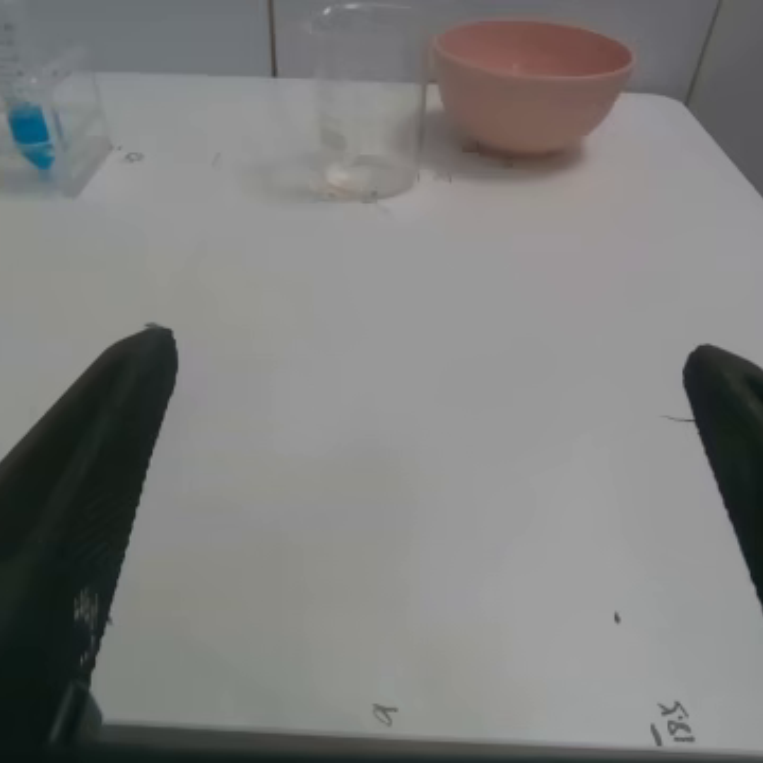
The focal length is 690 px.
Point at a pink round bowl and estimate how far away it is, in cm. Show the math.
Pixel: (543, 96)
Opposite edges: (439, 86), (624, 86)
Span in pixels = 624 - 439 = 185 px
Physical span ≈ 12.8 cm
Depth = focal length * physical span / span in pixels = 690 * 12.8 / 185 = 47.7 cm
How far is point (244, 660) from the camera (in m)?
0.23
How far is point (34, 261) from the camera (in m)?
0.41
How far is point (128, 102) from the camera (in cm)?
60.2
